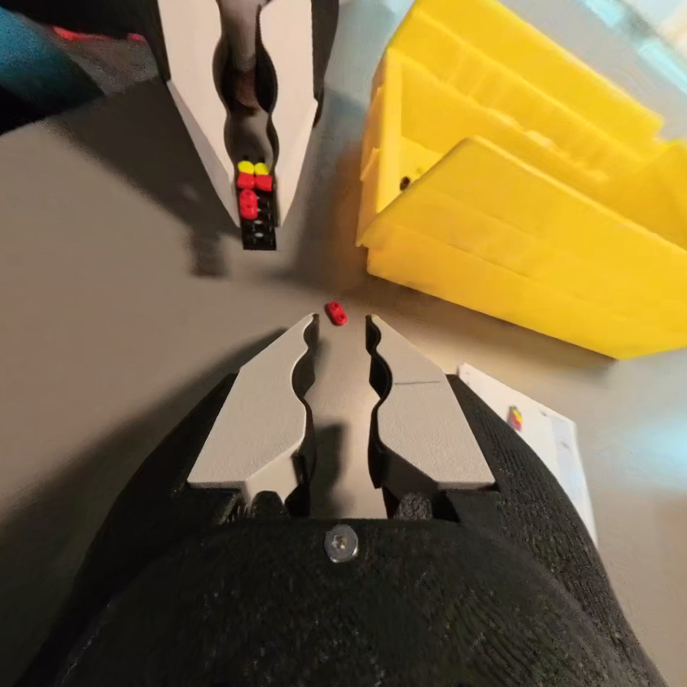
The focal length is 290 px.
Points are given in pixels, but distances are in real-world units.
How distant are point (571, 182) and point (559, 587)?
40.3cm

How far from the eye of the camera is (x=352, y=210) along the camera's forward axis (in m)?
0.222

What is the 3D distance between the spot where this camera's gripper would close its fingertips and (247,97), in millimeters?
166

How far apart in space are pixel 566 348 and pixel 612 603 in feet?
0.849

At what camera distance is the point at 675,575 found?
19.4 cm

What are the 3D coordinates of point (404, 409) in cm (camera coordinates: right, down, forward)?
(1.7, 1.9, 8.2)

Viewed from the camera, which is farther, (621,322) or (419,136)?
(419,136)

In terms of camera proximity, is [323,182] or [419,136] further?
[419,136]

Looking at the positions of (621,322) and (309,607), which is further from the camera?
(621,322)

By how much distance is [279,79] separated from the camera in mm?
140

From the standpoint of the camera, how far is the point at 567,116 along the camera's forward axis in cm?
26.4

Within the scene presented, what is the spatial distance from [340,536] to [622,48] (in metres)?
2.841

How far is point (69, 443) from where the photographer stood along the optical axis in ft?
0.366

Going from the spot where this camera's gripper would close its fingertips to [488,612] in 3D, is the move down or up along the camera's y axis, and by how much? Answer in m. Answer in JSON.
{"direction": "down", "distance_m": 0.053}

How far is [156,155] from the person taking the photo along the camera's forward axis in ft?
0.578

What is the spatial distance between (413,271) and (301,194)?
0.100 m

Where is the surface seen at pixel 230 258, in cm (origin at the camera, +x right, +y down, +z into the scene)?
(-6.6, -5.0, 16.8)

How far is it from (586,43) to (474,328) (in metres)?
2.436

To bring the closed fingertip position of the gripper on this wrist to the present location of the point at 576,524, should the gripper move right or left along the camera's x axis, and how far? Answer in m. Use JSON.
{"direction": "right", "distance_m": 0.046}

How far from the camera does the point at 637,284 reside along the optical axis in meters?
0.169

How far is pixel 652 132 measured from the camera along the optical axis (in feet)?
0.890

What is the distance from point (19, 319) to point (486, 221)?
21.3 centimetres

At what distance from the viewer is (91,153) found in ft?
0.529

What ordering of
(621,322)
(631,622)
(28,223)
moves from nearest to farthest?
1. (28,223)
2. (631,622)
3. (621,322)

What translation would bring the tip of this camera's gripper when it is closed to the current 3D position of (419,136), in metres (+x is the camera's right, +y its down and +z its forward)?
(0.076, -0.192, 0.133)

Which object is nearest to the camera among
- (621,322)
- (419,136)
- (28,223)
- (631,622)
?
(28,223)

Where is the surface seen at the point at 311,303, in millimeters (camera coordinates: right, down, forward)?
(-20, -24, 176)
